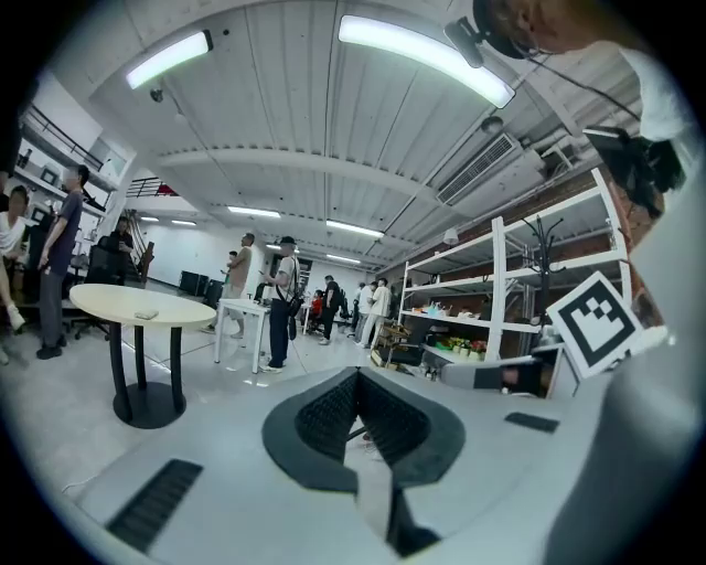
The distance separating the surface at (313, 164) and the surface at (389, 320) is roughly 3.9 m.
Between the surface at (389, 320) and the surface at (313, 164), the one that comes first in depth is the surface at (313, 164).
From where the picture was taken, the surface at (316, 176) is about 2.5 m away.
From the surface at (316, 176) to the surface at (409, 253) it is 3.4 m.
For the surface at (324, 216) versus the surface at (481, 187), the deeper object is the surface at (324, 216).
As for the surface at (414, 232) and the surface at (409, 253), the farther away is the surface at (409, 253).
